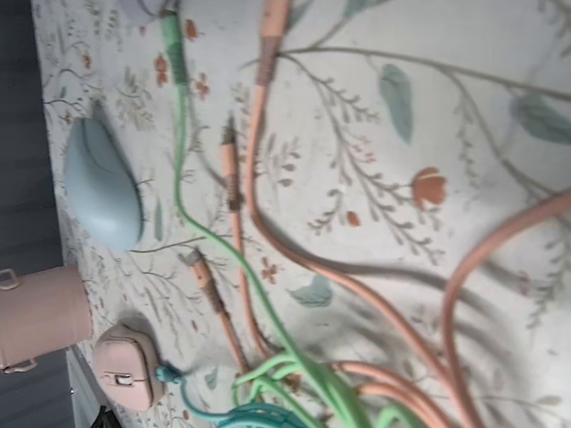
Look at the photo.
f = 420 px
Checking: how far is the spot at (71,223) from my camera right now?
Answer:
18.2 inches
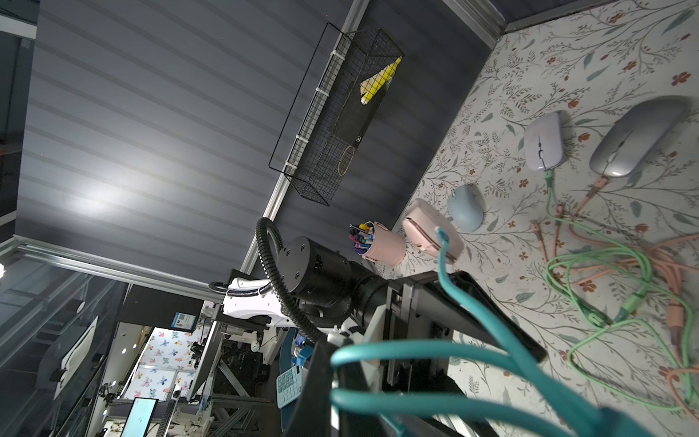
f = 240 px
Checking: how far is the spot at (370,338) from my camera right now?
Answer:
7.4 inches
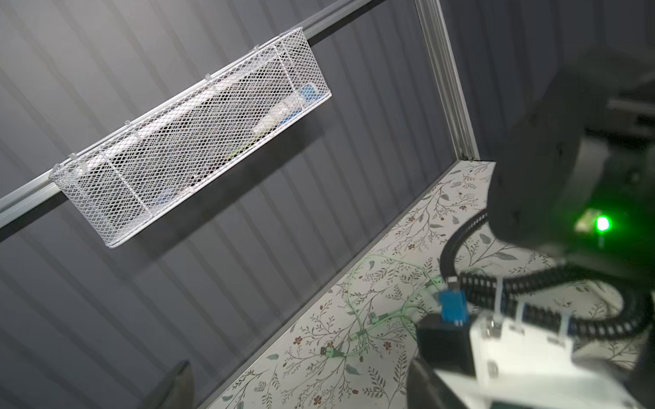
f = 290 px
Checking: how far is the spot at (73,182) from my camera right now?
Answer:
13.6 inches
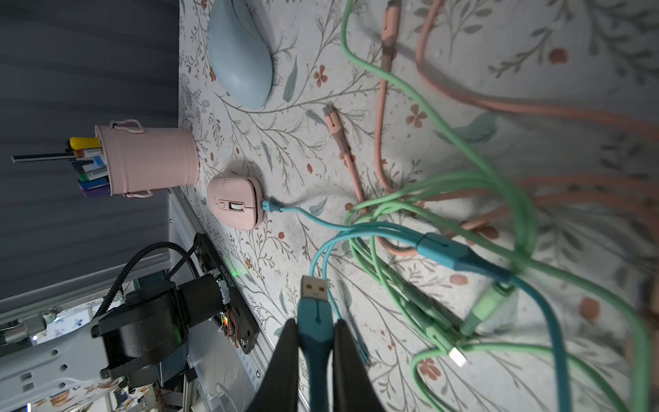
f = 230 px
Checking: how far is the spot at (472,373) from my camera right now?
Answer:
5.4 inches
